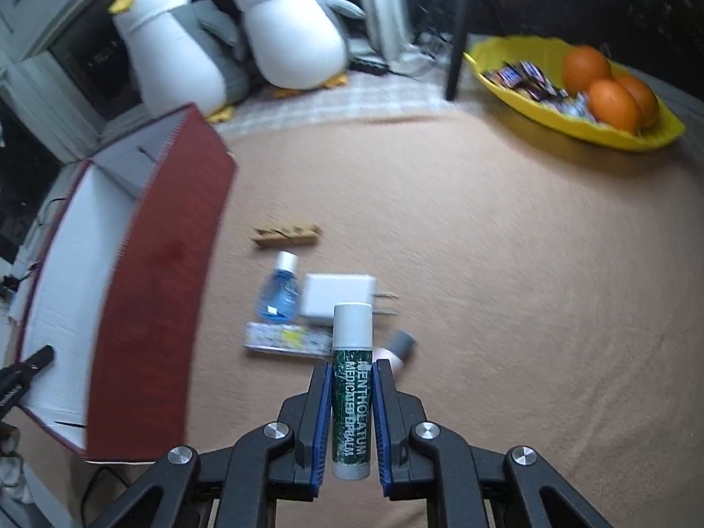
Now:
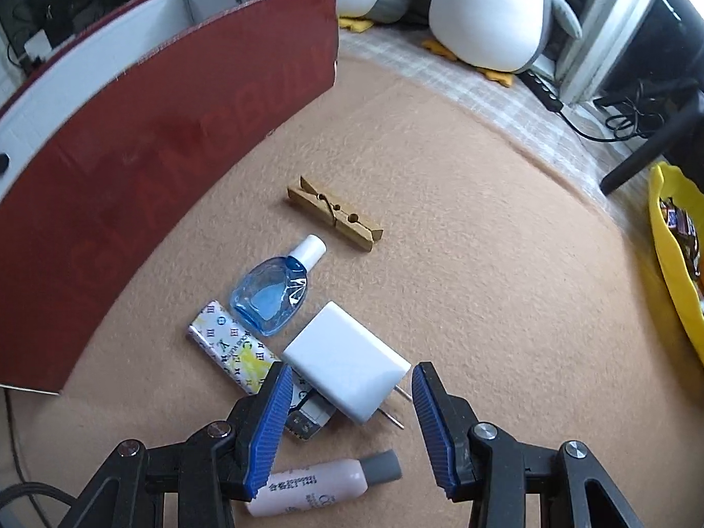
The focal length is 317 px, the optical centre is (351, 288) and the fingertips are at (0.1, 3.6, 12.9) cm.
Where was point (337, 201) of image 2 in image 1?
[283, 228]
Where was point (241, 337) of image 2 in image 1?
[278, 328]
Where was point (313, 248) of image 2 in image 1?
[285, 258]
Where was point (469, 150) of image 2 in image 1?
[340, 146]
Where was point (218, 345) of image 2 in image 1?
[267, 342]
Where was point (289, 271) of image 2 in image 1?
[283, 280]
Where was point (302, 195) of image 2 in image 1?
[263, 238]
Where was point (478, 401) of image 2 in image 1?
[435, 275]
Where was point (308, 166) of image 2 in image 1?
[255, 222]
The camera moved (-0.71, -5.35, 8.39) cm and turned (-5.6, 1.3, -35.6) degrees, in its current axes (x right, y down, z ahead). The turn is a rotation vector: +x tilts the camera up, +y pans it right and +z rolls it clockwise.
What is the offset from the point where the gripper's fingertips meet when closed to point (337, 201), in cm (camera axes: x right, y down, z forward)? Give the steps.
Match in image 1: (283, 228)
Lens distortion: too large to triangulate
Estimated depth ≈ 17.0 cm
Right of the camera = (x - centre x) * depth / focal length = (337 - 351) * 17.0 / 317 = -0.8 cm
Down from the camera = (y - centre y) * depth / focal length = (201 - 288) * 17.0 / 317 = -4.7 cm
From the fingertips = (right, down, depth) - fingertips = (-0.8, -4.7, 17.0) - (0.1, 3.6, 12.9) = (-0.9, -8.3, 4.1) cm
Between the fingers? no
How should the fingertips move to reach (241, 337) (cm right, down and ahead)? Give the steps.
Match in image 1: (278, 328)
Lens distortion: small
Without the rotation = (278, 328) rotated by (5.6, -1.3, 35.6) degrees = (270, 247)
Parallax in y = 247 - 337 = -90 px
Pixels from centre = 247 - 288 = -41 px
Depth = (focal length * move down - pixels from centre * move ahead) / parallax = (317 * (-5.35) - (-41) * 8.39) / (-90) = (-1695.95 - (-343.99)) / (-90) = -1351.96 / (-90) = 15.0 cm
Right of the camera ≈ -5.5 cm
Down from the camera ≈ 2.5 cm
From the fingertips = (right, down, depth) - fingertips = (-5.5, 2.5, 15.0) - (0.1, 3.6, 12.9) = (-5.6, -1.1, 2.1) cm
Between the fingers? no
